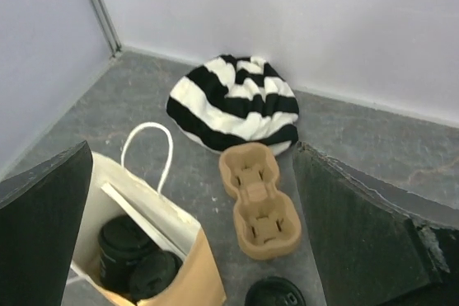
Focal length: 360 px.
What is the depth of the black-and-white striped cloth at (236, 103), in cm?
82.9
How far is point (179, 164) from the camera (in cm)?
79.3
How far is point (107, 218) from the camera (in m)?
0.586
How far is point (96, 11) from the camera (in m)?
1.074
